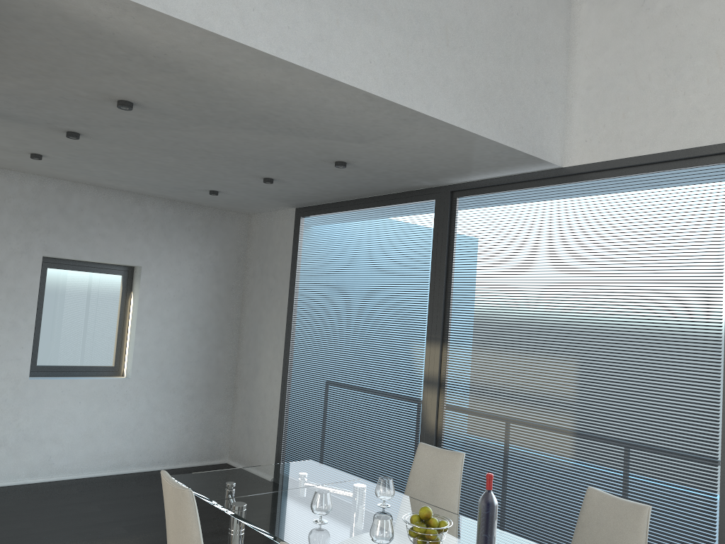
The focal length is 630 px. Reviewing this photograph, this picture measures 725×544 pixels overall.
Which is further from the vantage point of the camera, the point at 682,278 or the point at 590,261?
the point at 590,261

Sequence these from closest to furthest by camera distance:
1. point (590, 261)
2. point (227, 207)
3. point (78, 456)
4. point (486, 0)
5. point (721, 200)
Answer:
point (721, 200)
point (486, 0)
point (590, 261)
point (78, 456)
point (227, 207)

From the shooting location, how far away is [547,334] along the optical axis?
3976 millimetres

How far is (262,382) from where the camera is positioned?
21.1 feet

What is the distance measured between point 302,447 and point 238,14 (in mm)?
4216

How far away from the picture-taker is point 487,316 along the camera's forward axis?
172 inches

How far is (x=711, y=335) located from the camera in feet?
10.7

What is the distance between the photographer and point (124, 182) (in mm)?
5604

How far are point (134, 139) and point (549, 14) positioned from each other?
2.76 metres

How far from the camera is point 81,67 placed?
2896mm

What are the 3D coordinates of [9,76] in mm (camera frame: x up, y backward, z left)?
(960, -3090, 1737)

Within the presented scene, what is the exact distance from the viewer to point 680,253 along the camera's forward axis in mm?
3400

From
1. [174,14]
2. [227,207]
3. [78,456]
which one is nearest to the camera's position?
[174,14]

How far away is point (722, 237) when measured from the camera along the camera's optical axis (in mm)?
3249

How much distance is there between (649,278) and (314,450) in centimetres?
335

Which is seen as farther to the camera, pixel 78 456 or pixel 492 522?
pixel 78 456

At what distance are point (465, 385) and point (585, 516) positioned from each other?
1.72 m

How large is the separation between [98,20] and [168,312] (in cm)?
430

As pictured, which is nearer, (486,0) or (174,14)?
(174,14)

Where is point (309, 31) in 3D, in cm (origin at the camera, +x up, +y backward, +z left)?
(104, -272, 23)

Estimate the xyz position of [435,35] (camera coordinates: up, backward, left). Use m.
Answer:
(1.22, -3.24, -0.37)

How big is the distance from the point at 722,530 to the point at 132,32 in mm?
3552

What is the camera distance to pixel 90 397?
586cm
